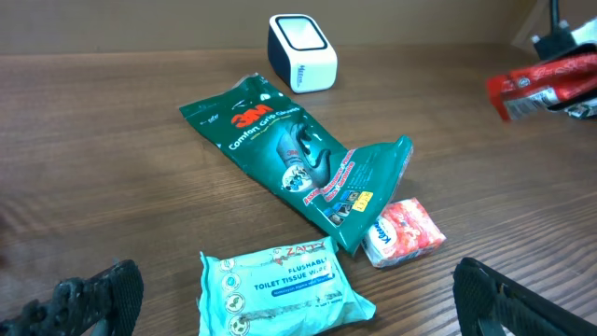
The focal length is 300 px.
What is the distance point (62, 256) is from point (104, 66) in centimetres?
35.7

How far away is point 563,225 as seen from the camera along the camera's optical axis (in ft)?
1.17

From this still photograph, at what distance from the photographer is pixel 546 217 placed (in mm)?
362

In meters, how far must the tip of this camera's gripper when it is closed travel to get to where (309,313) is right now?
0.14

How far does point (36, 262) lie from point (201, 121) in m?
0.22

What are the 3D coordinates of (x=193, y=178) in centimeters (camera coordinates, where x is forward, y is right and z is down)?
(33.2, -11.6, 1.1)

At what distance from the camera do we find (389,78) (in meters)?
0.59

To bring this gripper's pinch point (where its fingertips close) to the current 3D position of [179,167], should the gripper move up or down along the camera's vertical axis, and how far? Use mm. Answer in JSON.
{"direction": "up", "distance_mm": 35}

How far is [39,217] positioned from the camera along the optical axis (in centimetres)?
27.2

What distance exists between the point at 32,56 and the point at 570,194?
825mm

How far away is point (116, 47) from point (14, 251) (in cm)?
40.7

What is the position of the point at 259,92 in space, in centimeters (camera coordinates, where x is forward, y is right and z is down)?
(43.1, -5.6, -10.8)

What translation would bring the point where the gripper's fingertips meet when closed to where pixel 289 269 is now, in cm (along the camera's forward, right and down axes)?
(13.8, -0.6, 4.4)

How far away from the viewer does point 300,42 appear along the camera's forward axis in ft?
1.59

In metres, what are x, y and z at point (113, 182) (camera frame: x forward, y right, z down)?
(0.314, -0.194, 0.014)

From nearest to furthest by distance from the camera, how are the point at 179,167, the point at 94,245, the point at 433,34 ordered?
the point at 94,245
the point at 179,167
the point at 433,34

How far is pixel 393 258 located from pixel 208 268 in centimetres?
15.7

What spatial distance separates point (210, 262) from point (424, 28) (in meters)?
0.78

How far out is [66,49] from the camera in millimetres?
501

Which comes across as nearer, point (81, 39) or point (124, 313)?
point (124, 313)

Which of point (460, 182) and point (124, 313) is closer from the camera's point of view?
point (124, 313)

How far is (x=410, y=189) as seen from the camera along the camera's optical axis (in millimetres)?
368

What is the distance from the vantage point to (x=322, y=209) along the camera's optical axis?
0.918 ft

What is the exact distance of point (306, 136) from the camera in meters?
0.38

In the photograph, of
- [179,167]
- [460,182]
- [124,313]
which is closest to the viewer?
[124,313]

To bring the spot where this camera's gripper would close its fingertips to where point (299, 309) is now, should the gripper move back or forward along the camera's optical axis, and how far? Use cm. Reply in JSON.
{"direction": "forward", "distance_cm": 12.2}

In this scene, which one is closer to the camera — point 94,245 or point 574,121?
point 94,245
